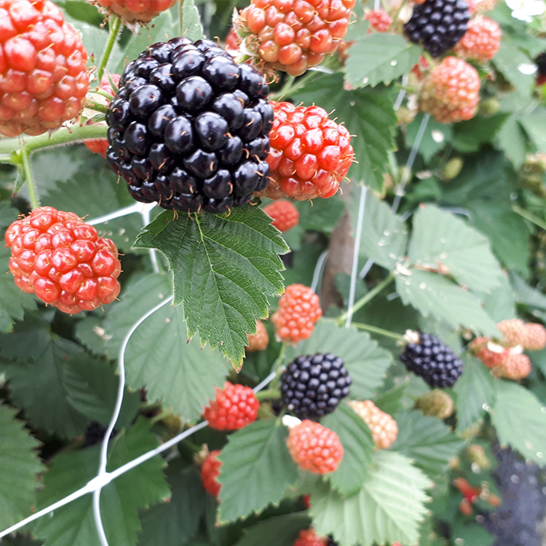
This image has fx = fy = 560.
How far is the ripe black blackberry at pixel [191, 128] away from the green leaf at pixel [220, 272] (inches)? Digits only.

0.9

depth of the spot at pixel [80, 295]
[inches] Digits only.

3.5

What's the camera's distance to the ripe black blackberry at pixel [191, 128] (inches)? Digits only.

3.2

Give the depth of the berry stem at pixel [109, 44] relative to the camera. [inches] Digits only.

3.5

Please tell me the depth of the green leaf at pixel [220, 272] as seen from the camera. [inches] Digits only.

3.6

Is the orange-red berry at pixel [63, 261] nearer than 7 inches to the camera or not?

Yes

